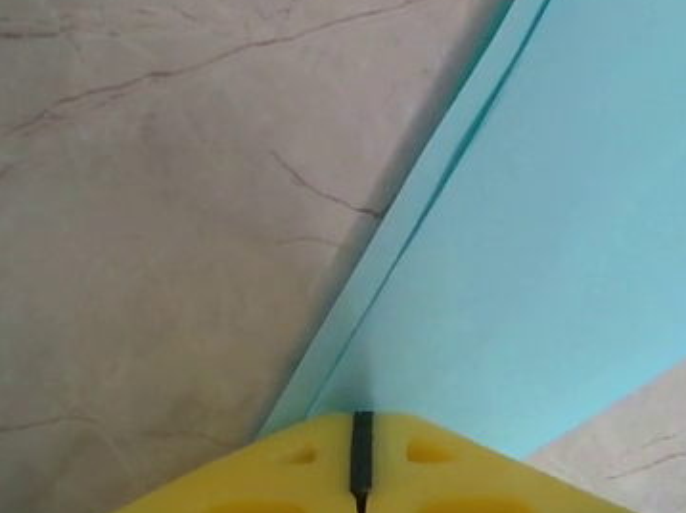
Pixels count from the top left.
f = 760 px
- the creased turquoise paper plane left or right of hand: Right.
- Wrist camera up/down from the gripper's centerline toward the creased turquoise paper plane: Up.
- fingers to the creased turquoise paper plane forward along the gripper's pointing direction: 1.2 inches.
